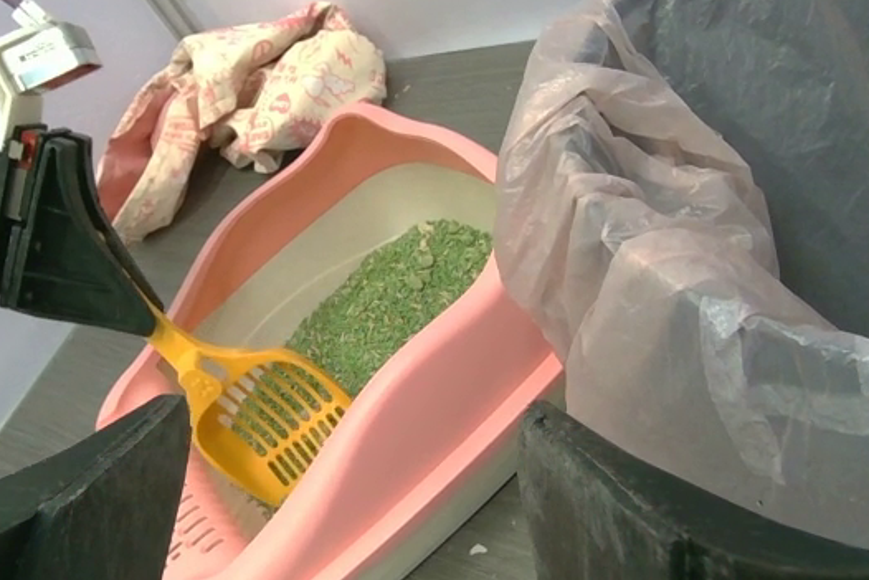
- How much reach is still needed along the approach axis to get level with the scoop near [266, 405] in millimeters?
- Around 187 mm.
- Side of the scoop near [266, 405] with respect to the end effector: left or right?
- Left.
